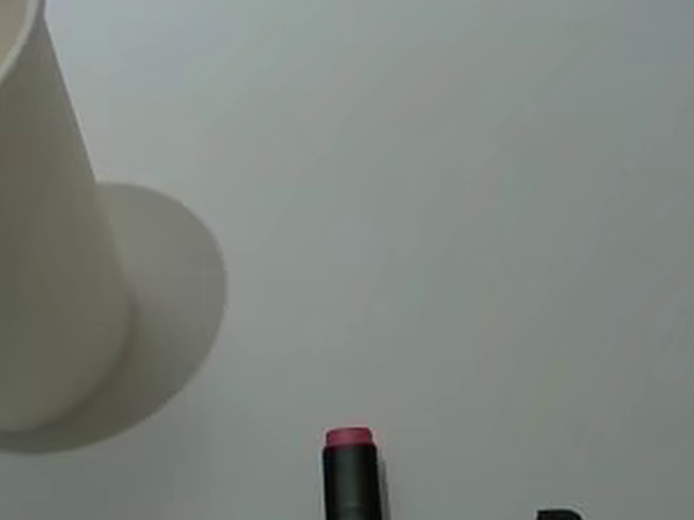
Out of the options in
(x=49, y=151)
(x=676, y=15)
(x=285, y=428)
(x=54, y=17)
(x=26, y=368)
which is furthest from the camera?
(x=54, y=17)

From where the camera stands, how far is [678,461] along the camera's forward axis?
23.7 cm

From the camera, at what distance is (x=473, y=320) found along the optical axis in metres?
0.263

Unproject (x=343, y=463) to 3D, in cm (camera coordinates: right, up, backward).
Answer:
(-0.1, -4.9, -21.7)

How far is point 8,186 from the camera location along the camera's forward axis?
17.5cm

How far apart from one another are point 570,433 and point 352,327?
66 millimetres

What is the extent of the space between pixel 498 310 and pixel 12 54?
0.153 m

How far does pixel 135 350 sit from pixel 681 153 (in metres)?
0.180

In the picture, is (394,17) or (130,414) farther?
(394,17)

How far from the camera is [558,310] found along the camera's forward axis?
0.264 m

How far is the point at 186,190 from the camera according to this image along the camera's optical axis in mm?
291

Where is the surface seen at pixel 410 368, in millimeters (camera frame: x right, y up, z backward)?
(18, -30, -254)

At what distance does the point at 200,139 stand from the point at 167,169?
16 mm

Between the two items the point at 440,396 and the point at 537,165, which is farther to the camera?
the point at 537,165

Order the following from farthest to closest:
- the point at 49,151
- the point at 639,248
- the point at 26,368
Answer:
the point at 639,248
the point at 26,368
the point at 49,151

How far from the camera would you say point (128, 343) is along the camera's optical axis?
0.849 ft

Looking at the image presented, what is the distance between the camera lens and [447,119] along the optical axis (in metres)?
0.301

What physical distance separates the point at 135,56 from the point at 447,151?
0.122m

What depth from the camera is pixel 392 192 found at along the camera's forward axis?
0.935 feet

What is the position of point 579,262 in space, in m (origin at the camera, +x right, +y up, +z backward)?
(0.069, -0.001, -0.273)

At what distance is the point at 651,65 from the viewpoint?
1.018 feet

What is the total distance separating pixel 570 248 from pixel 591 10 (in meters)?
0.100

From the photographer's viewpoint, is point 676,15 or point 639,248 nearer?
point 639,248
